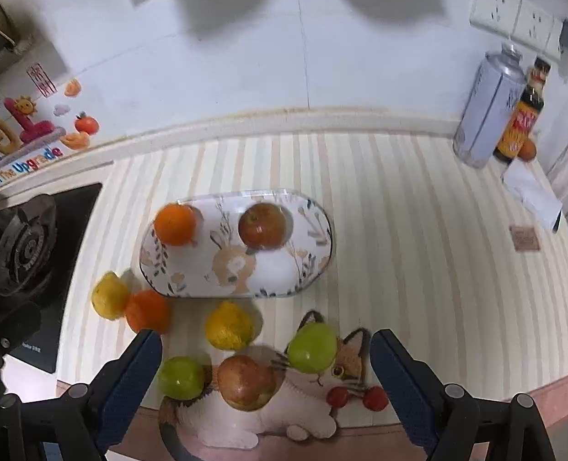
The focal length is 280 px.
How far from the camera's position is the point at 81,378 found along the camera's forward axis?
315 mm

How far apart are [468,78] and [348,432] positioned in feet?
1.90

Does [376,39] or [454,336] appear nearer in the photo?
[454,336]

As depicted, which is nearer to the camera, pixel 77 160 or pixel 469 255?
pixel 469 255

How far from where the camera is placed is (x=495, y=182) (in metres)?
0.42

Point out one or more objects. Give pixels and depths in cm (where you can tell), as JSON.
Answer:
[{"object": "spray can", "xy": [488, 119], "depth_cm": 34.8}, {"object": "yellow citrus", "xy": [109, 295], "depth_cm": 32.6}, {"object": "wall socket", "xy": [510, 19]}, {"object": "red apple", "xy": [262, 225], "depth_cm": 34.8}, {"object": "reddish apple", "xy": [246, 382], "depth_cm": 25.9}, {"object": "oval rabbit-print plate", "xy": [303, 277], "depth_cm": 35.5}]

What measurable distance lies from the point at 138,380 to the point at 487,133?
0.54 m

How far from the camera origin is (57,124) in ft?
1.42

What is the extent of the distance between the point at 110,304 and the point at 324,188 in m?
0.36

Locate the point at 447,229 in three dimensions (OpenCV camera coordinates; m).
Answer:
(0.254, -0.007, 0.388)

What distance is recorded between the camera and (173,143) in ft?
1.70

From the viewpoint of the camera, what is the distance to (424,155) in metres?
0.46

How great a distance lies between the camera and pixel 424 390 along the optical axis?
0.218ft

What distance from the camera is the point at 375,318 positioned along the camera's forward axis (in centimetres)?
33.6

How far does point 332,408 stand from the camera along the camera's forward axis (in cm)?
28.5

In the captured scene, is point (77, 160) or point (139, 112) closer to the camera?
point (139, 112)

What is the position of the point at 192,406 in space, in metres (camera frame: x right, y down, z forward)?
(-0.115, 0.224, 0.297)

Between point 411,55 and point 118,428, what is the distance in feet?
1.70
